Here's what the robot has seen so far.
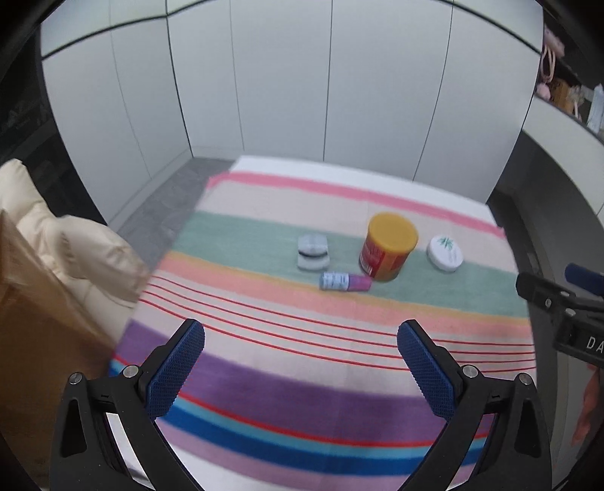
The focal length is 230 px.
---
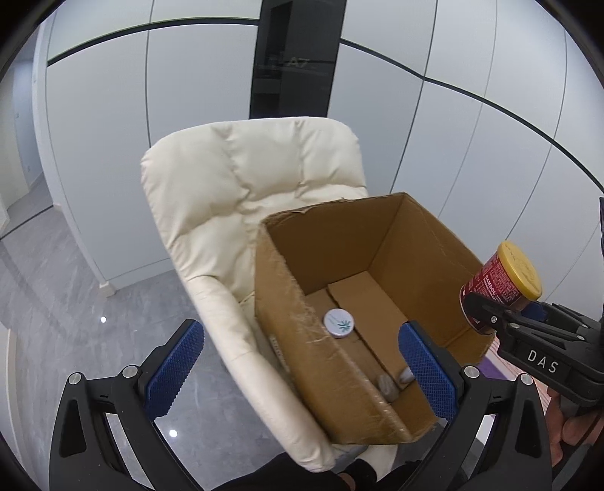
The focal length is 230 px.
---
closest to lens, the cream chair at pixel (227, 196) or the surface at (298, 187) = cream chair at pixel (227, 196)
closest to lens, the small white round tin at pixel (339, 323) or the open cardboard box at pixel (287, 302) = open cardboard box
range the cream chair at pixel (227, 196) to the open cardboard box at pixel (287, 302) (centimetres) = 25.6
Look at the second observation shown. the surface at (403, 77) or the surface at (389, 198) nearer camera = surface at (389, 198)
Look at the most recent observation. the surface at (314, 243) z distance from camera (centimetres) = 35.4
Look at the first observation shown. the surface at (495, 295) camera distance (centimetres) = 24.6
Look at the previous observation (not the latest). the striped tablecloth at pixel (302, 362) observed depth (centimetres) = 20.9
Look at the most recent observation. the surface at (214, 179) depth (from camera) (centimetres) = 36.5
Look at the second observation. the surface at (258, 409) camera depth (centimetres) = 21.3
